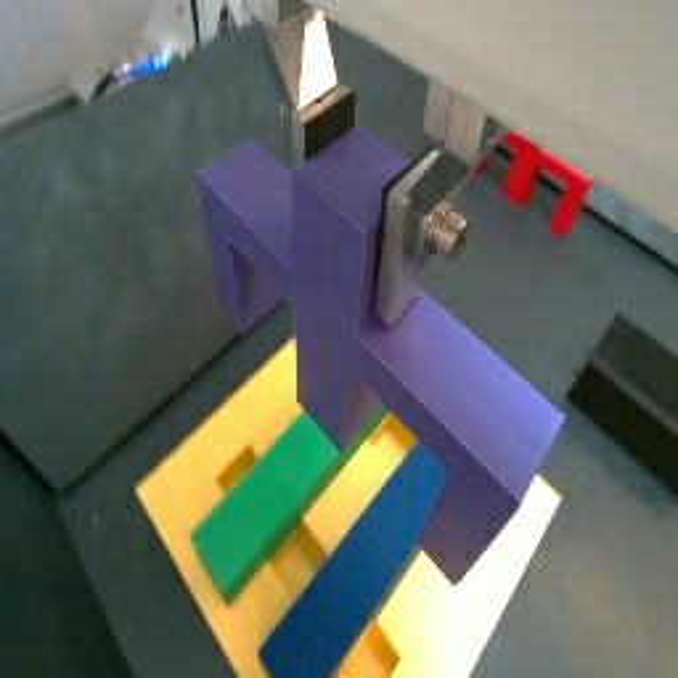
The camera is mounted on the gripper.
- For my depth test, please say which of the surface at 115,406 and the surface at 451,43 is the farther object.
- The surface at 115,406
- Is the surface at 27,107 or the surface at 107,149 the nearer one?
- The surface at 107,149
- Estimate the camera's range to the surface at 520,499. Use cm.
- 11.7 cm
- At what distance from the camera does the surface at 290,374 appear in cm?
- 36.1 cm
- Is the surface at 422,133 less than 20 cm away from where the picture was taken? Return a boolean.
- False
